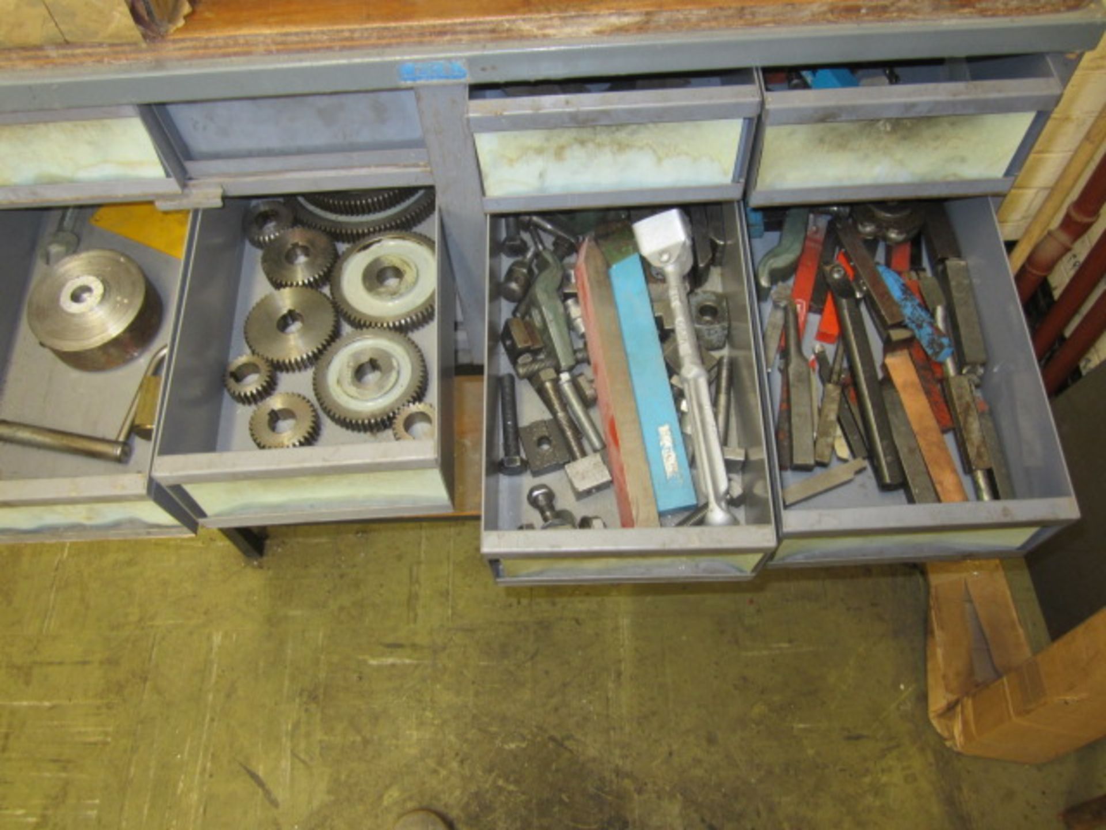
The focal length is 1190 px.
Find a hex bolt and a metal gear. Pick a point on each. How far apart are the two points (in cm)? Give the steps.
Hex bolt: at (510, 429), depth ≈ 139.1 cm
Metal gear: at (365, 219), depth ≈ 144.7 cm
Difference in the image plane ≈ 30.9 cm
Depth difference = 144.7 - 139.1 = 5.6 cm
Distance = √(difference in the image plane² + depth difference²) = √(30.9² + 5.6²) = 31.4 cm
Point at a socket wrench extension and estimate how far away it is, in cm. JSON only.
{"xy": [693, 375], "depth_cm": 132.4}
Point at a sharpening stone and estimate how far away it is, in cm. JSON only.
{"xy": [652, 391], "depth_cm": 135.7}
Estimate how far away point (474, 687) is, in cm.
160.9
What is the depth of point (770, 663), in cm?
161.1
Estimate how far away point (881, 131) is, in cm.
119.8
